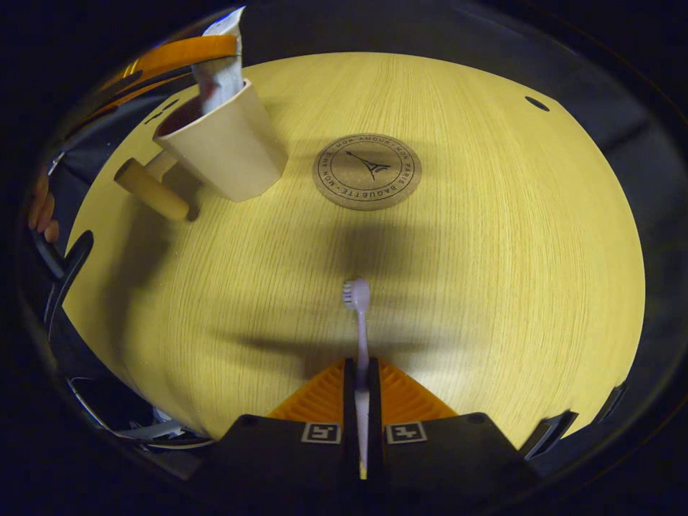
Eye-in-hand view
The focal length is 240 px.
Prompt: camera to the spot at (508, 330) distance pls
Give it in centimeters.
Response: 13.0

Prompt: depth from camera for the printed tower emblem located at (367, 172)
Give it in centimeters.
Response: 18.2

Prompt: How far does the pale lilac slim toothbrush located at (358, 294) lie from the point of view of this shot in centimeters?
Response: 14.5

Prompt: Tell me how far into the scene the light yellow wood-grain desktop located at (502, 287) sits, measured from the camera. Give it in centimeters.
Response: 14.1

